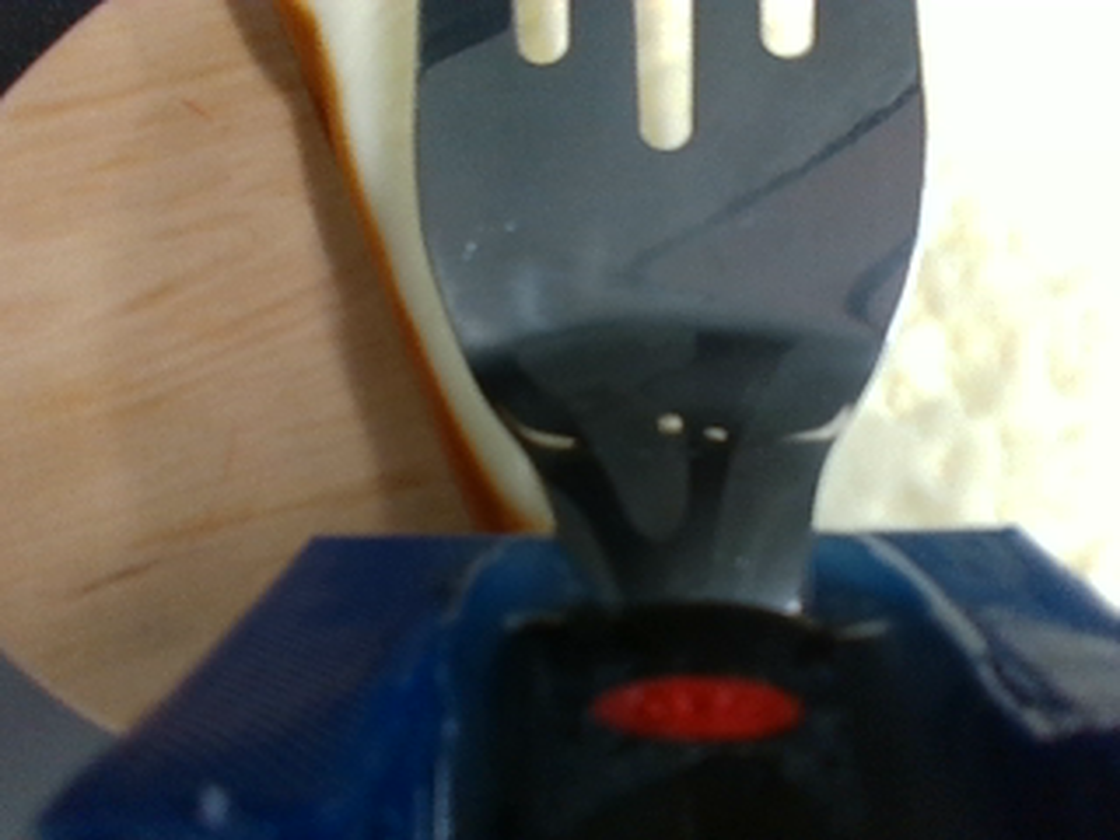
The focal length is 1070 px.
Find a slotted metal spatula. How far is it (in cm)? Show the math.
Position in the image: (670, 316)
Opposite edges: (446, 304), (897, 304)
Apparent span = 897 − 446 = 451 px
Physical span ≈ 4.1 cm
Distance = focal length × physical span / apparent span = 1070 × 4.1 / 451 = 9.7 cm
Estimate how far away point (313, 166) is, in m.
0.13
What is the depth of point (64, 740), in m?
0.13
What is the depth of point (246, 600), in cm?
11.8
